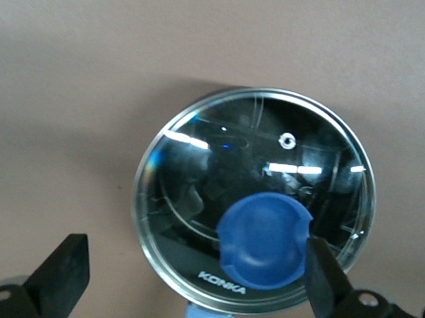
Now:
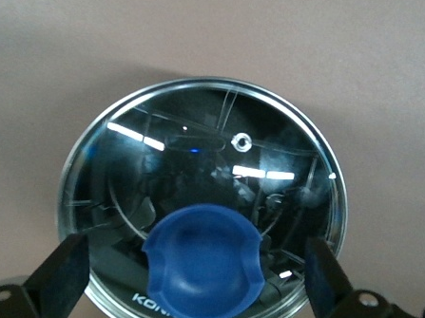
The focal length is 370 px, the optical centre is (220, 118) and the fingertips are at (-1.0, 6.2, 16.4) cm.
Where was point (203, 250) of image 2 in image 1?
[264, 230]
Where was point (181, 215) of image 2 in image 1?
[246, 201]
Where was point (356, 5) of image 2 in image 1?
[370, 14]
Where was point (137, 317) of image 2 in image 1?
[199, 292]
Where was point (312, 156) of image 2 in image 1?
[336, 151]
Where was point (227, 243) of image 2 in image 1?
[284, 223]
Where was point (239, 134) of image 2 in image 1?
[284, 134]
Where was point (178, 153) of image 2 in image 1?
[230, 152]
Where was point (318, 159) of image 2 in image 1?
[346, 154]
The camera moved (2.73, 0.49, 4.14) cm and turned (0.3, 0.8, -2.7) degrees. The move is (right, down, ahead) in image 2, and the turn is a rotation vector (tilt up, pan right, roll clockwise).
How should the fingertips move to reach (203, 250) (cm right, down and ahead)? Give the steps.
In image 1: (264, 230)
Lens distortion: small
Without the rotation = (264, 230) rotated by (-0.3, -0.8, 2.7) degrees = (253, 234)
Shift in x = 253 - 203 = 50 px
Pixels from centre = 253 - 220 = 33 px
Depth = (focal length * move right - pixels from centre * move ahead) / shift = (370 * 2.73 - 33 * 4.14) / 50 = (1010.1 - 136.62) / 50 = 873.48 / 50 = 17.5 cm
Right of the camera = (x - centre x) * depth / focal length = (203 - 220) * 17.5 / 370 = -0.8 cm
Down from the camera = (y - centre y) * depth / focal length = (250 - 118) * 17.5 / 370 = 6.2 cm
From the fingertips = (right, down, depth) - fingertips = (-0.8, 6.2, 17.5) - (-1.0, 6.2, 16.4) = (0.2, 0.0, 1.1) cm
Between the fingers? maybe
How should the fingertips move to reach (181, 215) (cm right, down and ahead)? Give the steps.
In image 1: (246, 201)
Lens distortion: small
Without the rotation = (246, 201) rotated by (-0.3, -0.8, 2.7) degrees = (237, 204)
Shift in x = 237 - 181 = 56 px
Pixels from centre = 237 - 220 = 17 px
Depth = (focal length * move right - pixels from centre * move ahead) / shift = (370 * 2.73 - 17 * 4.14) / 56 = (1010.1 - 70.38) / 56 = 939.72 / 56 = 16.8 cm
Right of the camera = (x - centre x) * depth / focal length = (181 - 220) * 16.8 / 370 = -1.8 cm
Down from the camera = (y - centre y) * depth / focal length = (215 - 118) * 16.8 / 370 = 4.4 cm
From the fingertips = (right, down, depth) - fingertips = (-1.8, 4.4, 16.8) - (-1.0, 6.2, 16.4) = (-0.8, -1.8, 0.4) cm
Between the fingers? no
